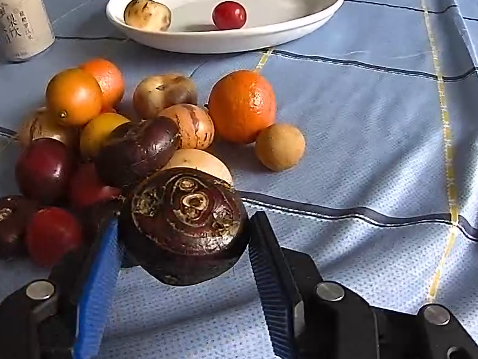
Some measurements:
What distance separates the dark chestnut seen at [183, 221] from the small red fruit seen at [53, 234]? 3.4 inches
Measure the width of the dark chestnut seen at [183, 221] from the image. 1.6 inches
